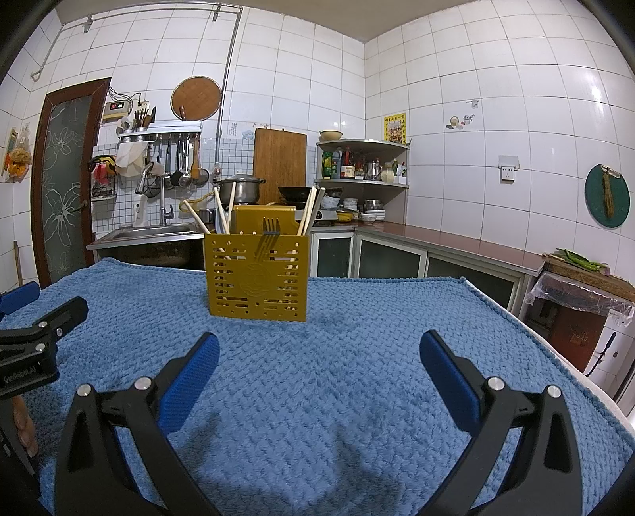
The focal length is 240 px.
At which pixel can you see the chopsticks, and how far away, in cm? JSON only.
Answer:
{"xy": [308, 209], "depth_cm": 39.8}

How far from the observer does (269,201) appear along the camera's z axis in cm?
173.6

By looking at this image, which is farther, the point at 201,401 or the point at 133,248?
the point at 133,248

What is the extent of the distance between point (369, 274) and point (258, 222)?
1184 mm

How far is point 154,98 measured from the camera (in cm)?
110.5

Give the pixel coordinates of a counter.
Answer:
(457, 242)

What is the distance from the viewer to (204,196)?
4.913 ft

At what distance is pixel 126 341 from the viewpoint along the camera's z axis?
0.794ft

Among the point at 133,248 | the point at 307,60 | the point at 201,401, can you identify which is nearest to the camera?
the point at 201,401

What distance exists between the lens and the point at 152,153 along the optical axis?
1.217 m

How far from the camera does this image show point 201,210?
1.485m

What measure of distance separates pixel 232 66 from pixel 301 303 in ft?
6.268

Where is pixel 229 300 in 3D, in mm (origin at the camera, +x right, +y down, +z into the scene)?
(-133, 59, 346)

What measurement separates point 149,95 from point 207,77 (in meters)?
0.435

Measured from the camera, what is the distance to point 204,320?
13.18 inches

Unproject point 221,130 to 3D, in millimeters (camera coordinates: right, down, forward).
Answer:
(-679, -915, 1441)

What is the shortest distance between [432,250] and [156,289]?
108.1cm

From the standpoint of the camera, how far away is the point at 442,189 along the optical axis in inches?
60.24

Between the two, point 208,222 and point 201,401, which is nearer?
point 201,401
